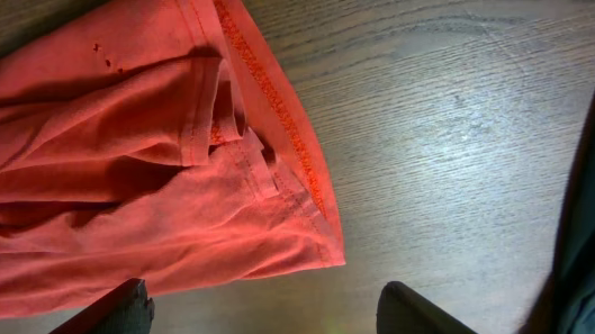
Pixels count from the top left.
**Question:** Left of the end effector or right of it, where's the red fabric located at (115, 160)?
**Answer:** I'd say left.

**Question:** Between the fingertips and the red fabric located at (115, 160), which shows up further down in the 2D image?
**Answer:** In the 2D image, the fingertips appear further down.

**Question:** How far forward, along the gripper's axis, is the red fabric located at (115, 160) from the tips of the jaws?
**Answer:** About 11.8cm.

